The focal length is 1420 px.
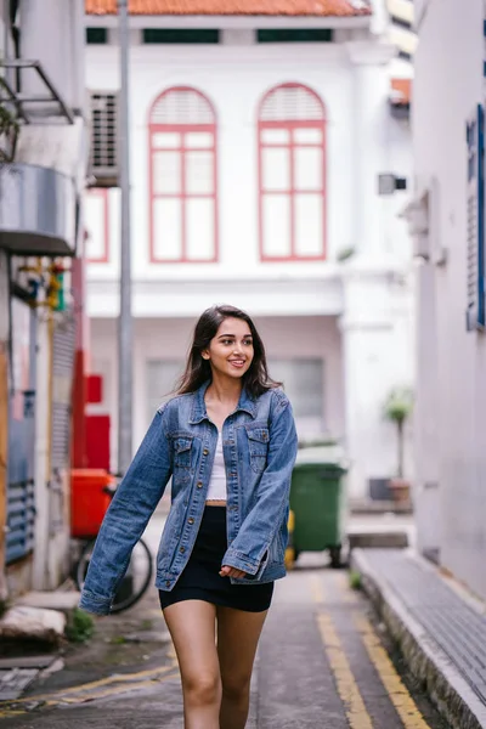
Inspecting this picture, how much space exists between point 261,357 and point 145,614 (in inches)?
297

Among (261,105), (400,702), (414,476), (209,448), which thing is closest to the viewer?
(209,448)

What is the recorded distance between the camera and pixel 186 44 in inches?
1188

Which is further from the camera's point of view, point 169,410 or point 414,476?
point 414,476

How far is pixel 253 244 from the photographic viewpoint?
3034 cm

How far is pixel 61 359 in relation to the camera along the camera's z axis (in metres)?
14.9

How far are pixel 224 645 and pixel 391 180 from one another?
12.3 m

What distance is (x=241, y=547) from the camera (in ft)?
17.3

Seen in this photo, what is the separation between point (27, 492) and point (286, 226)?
18.8 metres

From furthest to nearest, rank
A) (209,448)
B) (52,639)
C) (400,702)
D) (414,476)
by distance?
1. (414,476)
2. (52,639)
3. (400,702)
4. (209,448)

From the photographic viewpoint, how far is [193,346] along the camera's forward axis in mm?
5750

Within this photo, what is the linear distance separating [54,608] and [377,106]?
825 inches

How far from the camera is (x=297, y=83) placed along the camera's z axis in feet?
99.3

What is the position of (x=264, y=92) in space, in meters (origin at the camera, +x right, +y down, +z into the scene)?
(0.45, -5.79, 30.17)

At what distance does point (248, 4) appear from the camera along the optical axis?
3014 cm

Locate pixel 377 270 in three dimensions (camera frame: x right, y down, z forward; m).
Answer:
(2.83, -1.98, 29.81)

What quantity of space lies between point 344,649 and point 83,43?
5.76 metres

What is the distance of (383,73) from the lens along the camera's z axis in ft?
98.5

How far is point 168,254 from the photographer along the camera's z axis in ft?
99.6

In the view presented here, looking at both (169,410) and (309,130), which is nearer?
(169,410)

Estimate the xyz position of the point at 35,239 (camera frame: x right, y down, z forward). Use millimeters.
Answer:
(-1551, -932, 10594)

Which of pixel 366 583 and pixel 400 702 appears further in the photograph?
pixel 366 583

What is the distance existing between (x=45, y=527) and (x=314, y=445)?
8147mm
